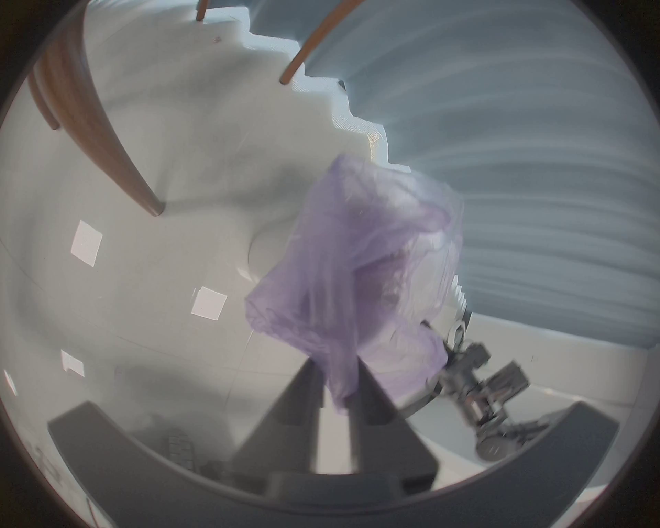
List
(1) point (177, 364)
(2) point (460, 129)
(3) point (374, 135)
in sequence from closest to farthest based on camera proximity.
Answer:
1. (1) point (177, 364)
2. (2) point (460, 129)
3. (3) point (374, 135)

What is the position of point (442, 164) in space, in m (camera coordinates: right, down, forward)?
(0.368, -0.326, 0.475)

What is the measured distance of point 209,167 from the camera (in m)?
0.282

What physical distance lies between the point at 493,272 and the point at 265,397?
48.90 inches

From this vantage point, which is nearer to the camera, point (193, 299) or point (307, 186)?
point (193, 299)

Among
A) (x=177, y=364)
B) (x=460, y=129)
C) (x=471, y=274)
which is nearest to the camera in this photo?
(x=177, y=364)

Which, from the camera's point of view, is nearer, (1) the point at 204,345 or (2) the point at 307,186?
(1) the point at 204,345

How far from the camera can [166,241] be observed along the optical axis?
25.3 cm

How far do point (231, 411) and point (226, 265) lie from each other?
0.373m

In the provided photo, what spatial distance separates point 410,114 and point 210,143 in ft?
1.692

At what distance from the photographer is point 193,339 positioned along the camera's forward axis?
290 millimetres

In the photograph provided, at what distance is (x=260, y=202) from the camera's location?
1.168 feet

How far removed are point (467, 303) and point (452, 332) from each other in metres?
0.343

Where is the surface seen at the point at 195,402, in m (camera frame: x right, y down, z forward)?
(-0.308, 0.317, 0.285)

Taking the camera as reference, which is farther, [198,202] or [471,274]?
[471,274]

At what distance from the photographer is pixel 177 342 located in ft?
0.883

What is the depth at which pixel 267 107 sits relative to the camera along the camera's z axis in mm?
321

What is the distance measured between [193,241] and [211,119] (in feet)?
0.842

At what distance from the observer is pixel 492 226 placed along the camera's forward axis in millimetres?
568

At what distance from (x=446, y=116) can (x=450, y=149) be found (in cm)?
9.7

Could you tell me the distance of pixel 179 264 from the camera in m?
0.272

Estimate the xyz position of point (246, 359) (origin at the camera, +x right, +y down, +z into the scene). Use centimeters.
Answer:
(-19.3, 21.9, 36.4)

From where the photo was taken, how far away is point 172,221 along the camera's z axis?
10.05 inches
